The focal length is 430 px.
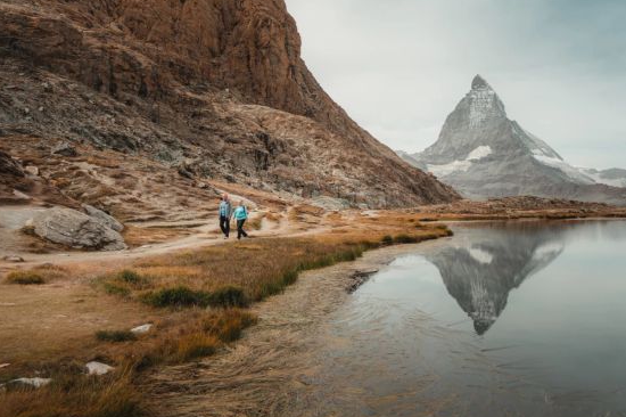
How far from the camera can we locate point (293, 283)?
57.6ft

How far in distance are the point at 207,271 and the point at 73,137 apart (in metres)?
50.8

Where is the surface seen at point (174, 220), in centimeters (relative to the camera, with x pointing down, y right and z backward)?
(77, -1090, -3758)

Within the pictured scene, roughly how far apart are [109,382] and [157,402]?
753mm

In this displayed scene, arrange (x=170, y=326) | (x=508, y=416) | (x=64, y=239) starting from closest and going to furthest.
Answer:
(x=508, y=416) < (x=170, y=326) < (x=64, y=239)

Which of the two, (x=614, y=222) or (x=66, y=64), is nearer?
(x=614, y=222)

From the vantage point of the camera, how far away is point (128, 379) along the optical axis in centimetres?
694

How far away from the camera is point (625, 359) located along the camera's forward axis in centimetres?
854

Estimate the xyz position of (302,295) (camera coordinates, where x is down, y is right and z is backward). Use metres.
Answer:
(2.97, -0.22, -15.45)

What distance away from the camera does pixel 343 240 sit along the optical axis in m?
30.2

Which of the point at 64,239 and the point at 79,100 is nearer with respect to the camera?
the point at 64,239

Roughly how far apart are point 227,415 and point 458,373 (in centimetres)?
427

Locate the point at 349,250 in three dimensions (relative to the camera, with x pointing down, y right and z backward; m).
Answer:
(2.42, 2.45, -25.92)

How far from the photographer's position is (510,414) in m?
6.51

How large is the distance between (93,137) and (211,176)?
1703 cm

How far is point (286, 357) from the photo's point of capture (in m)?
9.43

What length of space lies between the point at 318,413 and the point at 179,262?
13.2 metres

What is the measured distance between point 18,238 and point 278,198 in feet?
149

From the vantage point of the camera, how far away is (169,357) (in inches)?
353

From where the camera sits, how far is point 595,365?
8264mm

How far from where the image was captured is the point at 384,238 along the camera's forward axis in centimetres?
3348

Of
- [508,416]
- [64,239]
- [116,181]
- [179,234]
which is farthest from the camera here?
[116,181]

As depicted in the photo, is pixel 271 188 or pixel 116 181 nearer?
pixel 116 181
